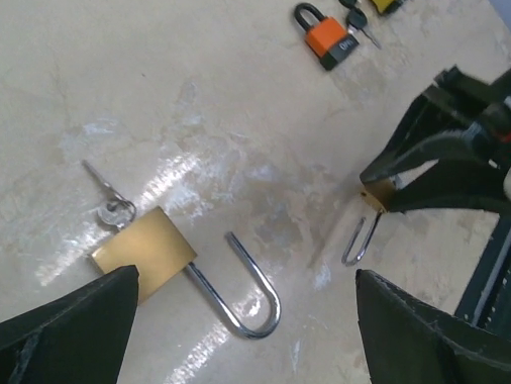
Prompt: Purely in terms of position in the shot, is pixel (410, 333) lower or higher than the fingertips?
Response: lower

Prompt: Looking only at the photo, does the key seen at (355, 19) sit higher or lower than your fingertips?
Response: higher

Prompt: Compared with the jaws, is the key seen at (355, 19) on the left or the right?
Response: right

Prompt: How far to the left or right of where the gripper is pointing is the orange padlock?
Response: 71 millimeters to the right

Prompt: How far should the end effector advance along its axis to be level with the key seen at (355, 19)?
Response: 362 millimeters

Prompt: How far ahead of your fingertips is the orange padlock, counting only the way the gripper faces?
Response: 301 millimeters

